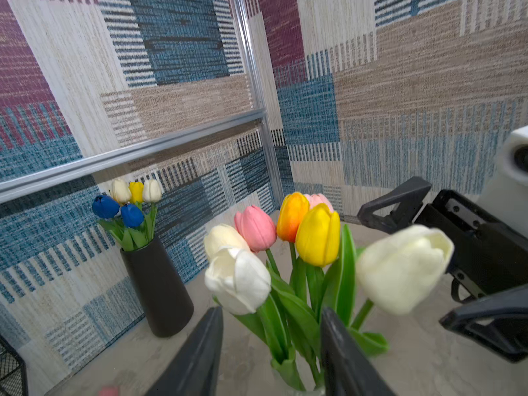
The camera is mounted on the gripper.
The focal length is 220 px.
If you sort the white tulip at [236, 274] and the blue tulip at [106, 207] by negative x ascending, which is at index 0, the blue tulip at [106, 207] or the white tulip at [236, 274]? the white tulip
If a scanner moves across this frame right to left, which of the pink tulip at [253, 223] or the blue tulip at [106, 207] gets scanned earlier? the pink tulip
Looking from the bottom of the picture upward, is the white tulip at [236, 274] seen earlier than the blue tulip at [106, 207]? yes
